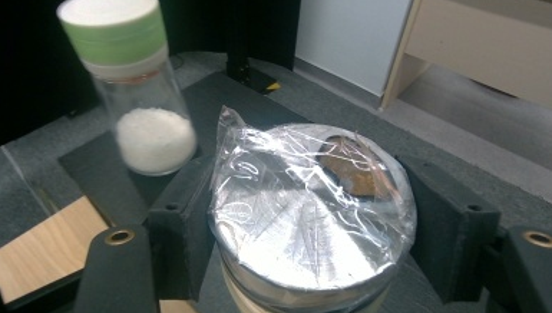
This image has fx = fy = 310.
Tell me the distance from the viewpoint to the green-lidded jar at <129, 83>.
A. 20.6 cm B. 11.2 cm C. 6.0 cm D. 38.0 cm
A.

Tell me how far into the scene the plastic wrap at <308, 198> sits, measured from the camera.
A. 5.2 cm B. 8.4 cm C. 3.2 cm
B.

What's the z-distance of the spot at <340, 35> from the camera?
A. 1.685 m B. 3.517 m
A.

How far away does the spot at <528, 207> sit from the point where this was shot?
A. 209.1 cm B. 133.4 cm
B.

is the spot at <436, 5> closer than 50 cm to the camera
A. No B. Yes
A.

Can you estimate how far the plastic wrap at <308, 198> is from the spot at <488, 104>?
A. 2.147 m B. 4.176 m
A.

